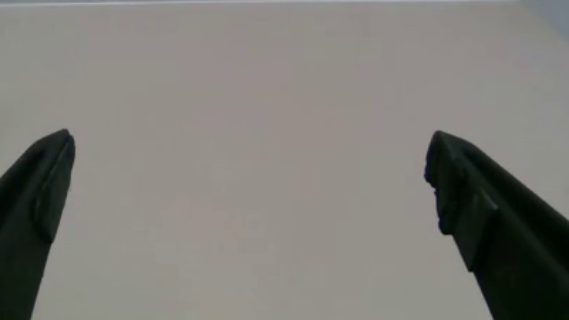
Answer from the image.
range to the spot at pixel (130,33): 553 millimeters
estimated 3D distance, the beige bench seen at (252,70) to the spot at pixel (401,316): 293 millimeters
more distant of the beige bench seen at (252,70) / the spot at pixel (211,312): the beige bench seen at (252,70)
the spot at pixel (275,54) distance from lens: 530 millimeters
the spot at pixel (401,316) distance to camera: 317 millimeters
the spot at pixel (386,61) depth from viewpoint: 529 millimeters
